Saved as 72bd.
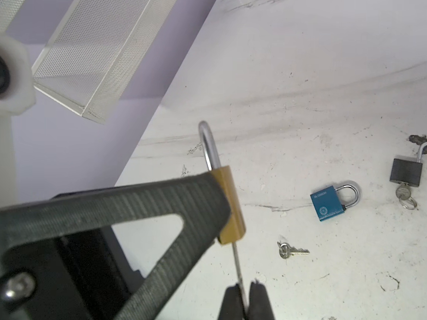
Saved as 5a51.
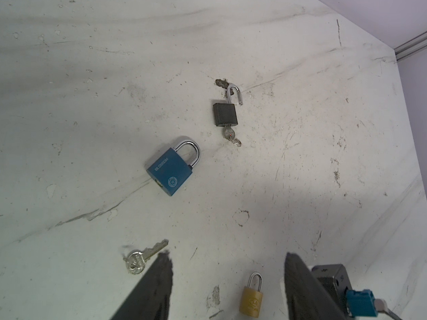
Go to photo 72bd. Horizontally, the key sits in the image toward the right.
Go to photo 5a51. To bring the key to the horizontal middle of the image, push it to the right.
